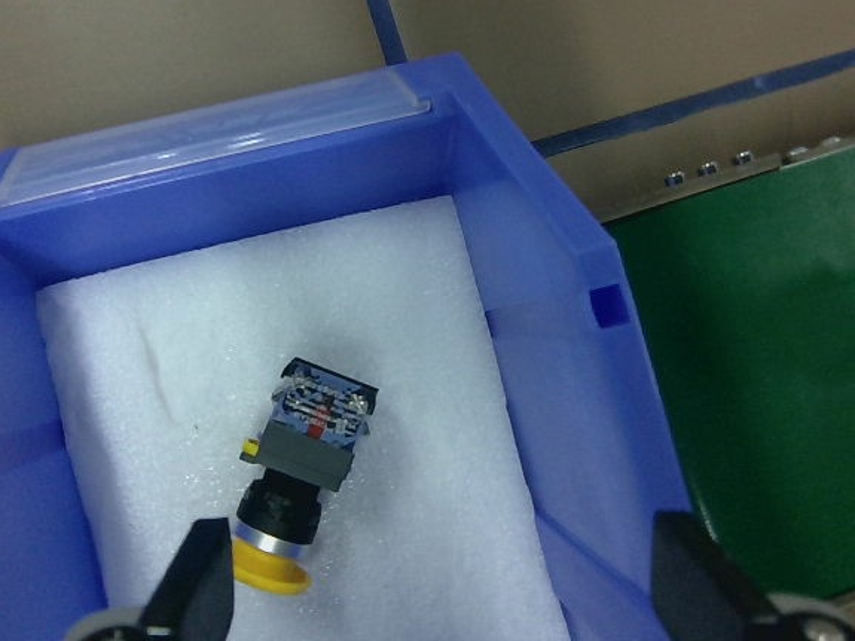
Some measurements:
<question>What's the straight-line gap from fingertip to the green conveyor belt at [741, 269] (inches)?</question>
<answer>Approx. 6.3 in.</answer>
